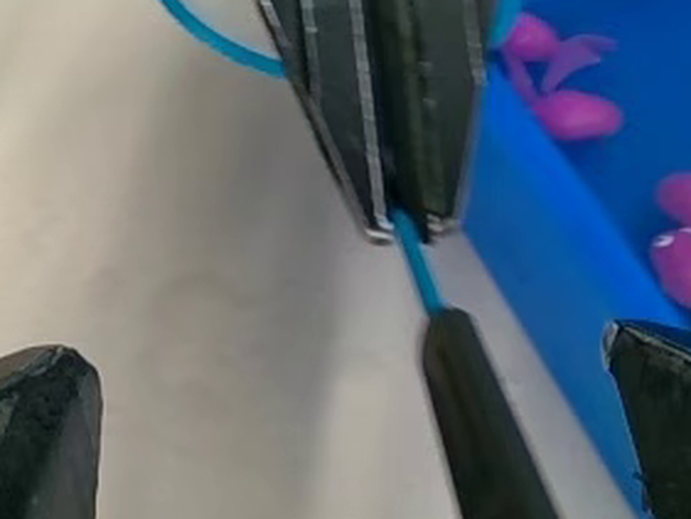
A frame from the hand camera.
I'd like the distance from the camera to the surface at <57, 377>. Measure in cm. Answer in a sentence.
It's roughly 8.3 cm from the lens.
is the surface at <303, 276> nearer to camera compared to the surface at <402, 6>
no
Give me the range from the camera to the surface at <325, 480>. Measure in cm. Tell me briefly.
Around 25.1 cm.
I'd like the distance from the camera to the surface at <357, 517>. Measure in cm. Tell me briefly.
Somewhere near 24.4 cm.
